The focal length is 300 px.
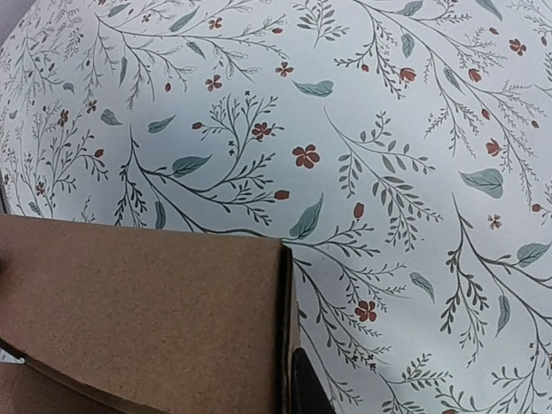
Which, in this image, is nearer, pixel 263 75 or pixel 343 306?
pixel 343 306

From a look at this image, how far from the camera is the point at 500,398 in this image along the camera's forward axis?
14.2 centimetres

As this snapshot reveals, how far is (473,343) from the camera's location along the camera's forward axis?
6.04 inches

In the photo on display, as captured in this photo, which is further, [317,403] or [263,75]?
[263,75]

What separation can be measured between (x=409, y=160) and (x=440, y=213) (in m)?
0.038

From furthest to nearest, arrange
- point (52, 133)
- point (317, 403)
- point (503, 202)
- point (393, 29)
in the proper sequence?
point (52, 133)
point (393, 29)
point (503, 202)
point (317, 403)

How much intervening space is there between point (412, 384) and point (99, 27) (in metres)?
0.441

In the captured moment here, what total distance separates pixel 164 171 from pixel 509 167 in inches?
9.65

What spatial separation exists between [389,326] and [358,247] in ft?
0.177

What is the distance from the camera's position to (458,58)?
175 millimetres

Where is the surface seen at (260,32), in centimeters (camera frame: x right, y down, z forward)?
(-1.3, -13.7, 21.0)

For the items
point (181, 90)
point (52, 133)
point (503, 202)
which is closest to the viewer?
point (503, 202)

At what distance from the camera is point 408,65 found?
7.19 inches

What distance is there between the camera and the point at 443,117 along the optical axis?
6.85 inches

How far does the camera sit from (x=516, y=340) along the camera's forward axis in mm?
145

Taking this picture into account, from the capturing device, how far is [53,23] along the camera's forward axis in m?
0.292

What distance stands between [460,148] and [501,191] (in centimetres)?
4.0

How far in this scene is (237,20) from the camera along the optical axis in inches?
8.53

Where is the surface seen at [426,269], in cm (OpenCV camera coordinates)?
(9.2, 3.8, 16.7)

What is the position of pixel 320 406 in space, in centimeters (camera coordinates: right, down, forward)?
(1.0, 4.7, 6.0)

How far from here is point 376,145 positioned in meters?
0.182

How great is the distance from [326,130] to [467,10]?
0.166 m

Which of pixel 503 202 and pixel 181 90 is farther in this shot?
pixel 181 90
